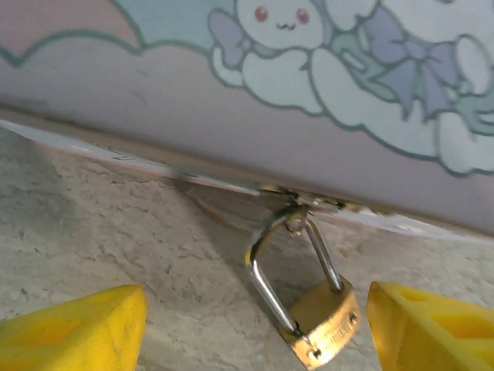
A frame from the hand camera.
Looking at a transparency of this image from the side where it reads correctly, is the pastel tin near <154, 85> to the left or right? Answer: left
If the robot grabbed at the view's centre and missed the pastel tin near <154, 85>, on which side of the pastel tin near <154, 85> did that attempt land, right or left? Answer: right
